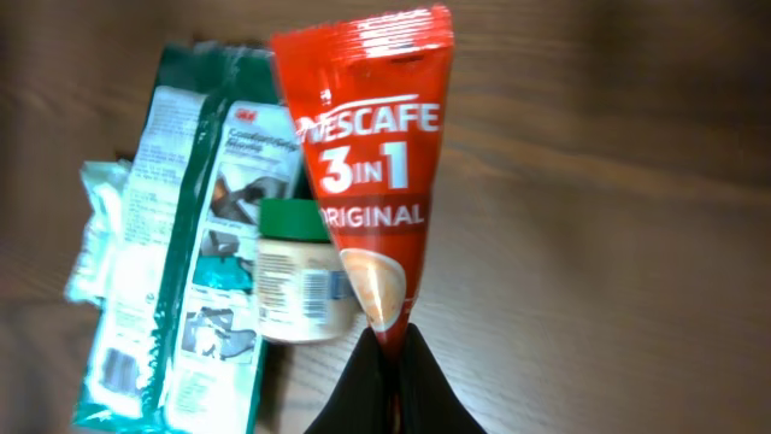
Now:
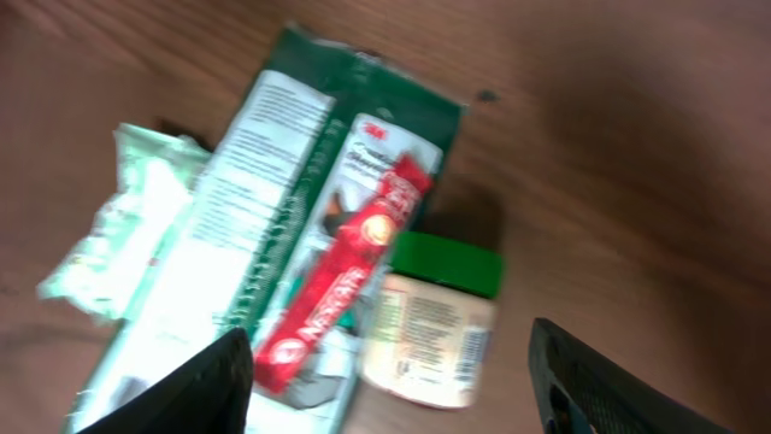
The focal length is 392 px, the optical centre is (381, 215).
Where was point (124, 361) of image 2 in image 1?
[105, 339]
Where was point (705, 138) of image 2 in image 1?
[579, 21]
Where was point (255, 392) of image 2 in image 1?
[185, 350]
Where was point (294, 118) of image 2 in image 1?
[179, 124]
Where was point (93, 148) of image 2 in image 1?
[83, 186]
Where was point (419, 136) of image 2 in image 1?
[286, 108]
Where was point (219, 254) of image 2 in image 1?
[143, 249]
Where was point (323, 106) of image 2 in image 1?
[199, 106]
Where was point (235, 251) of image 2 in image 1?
[155, 245]
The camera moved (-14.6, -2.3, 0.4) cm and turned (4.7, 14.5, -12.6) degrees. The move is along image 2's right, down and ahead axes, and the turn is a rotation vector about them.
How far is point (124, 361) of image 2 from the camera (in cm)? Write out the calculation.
In image 1: (105, 339)
Lens distortion: small
With the camera's turn undone = (105, 339) rotated by (-4.7, -14.5, 12.6) degrees = (-126, 319)
Parallax in x = -126 - 124 = -250 px
Pixels from centre = -126 - 381 = -507 px
Depth = (focal length * move right - pixels from centre * move ahead) / parallax = (392 * (-14.6) - (-507) * 0.4) / (-250) = (-5723.2 - (-202.8)) / (-250) = -5520.4 / (-250) = 22.1 cm
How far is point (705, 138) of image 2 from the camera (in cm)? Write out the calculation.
In image 1: (579, 21)
Lens distortion: small
With the camera's turn undone = (579, 21) rotated by (-4.7, -14.5, 12.6) degrees = (492, 107)
Parallax in x = 492 - 705 = -213 px
Pixels from centre = 492 - 381 = 111 px
Depth = (focal length * move right - pixels from centre * move ahead) / parallax = (392 * (-14.6) - 111 * 0.4) / (-213) = (-5723.2 - 44.4) / (-213) = -5767.6 / (-213) = 27.1 cm
